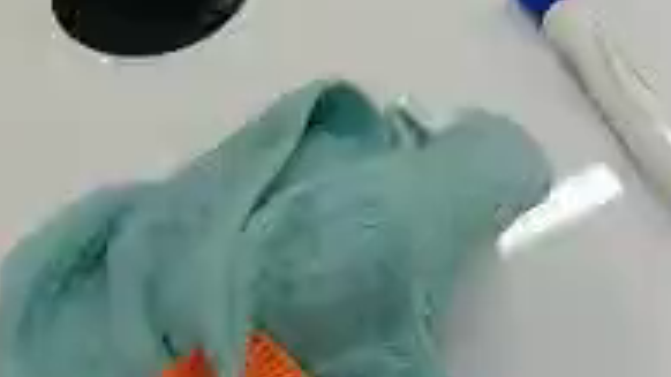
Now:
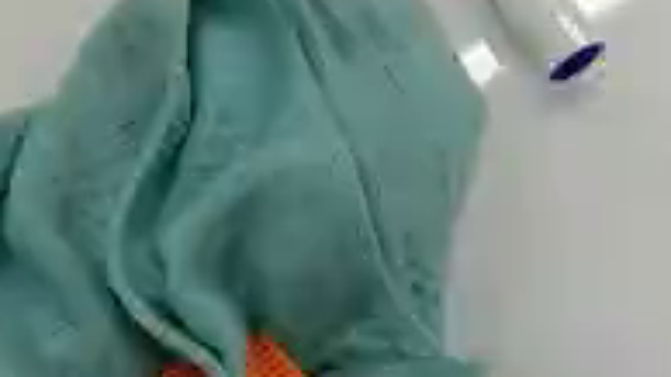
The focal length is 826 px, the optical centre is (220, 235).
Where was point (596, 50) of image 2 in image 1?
out of view
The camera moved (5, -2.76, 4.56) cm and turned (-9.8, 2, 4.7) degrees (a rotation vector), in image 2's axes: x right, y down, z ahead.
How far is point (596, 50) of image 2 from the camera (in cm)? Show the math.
Same point in image 1: out of view, so can't triangulate
Depth by eye ≈ 23.4 cm
